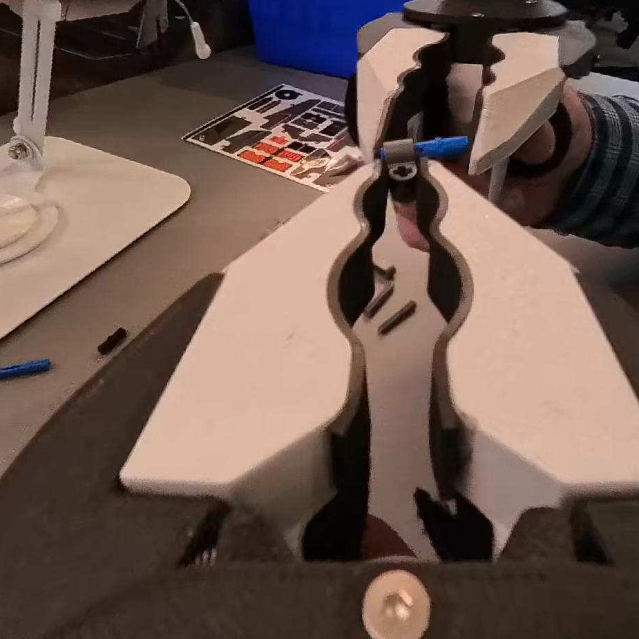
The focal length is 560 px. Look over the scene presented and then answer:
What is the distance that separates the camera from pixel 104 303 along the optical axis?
1.143 ft

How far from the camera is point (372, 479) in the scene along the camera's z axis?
0.881 feet

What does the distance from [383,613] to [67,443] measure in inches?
1.69

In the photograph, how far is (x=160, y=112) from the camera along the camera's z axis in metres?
0.517

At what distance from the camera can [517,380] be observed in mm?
75

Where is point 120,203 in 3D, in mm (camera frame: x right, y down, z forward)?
(-137, -87, 411)

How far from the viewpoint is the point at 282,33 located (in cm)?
57.2

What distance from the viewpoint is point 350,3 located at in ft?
1.687

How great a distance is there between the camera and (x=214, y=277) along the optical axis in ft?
0.324

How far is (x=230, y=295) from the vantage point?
9.4 centimetres

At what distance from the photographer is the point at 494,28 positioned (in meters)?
0.205

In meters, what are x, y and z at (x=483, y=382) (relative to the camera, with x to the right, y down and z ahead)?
(0.023, 0.008, 0.075)

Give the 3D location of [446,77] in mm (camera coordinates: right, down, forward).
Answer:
(55, -104, 217)
